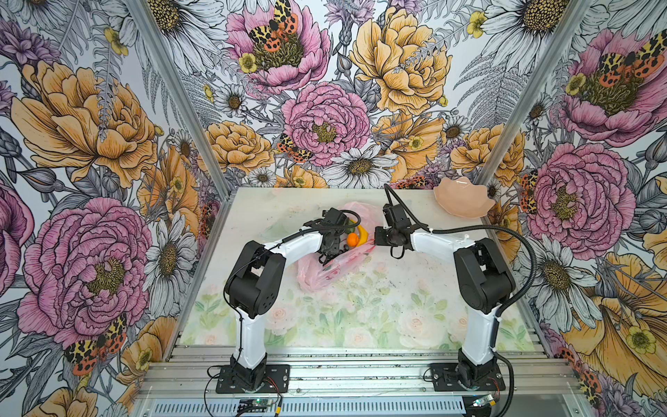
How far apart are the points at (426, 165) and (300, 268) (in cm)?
71.8
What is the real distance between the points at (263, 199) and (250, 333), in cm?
75.3
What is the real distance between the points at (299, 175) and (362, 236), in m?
0.423
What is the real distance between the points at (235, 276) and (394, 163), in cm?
84.6
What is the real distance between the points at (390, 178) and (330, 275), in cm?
56.4
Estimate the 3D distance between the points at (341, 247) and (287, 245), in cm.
46.3
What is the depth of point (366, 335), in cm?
83.6
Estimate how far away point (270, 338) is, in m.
0.829
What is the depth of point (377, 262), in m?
1.000
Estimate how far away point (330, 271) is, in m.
0.916
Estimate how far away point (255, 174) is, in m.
1.211
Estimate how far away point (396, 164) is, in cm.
116.3
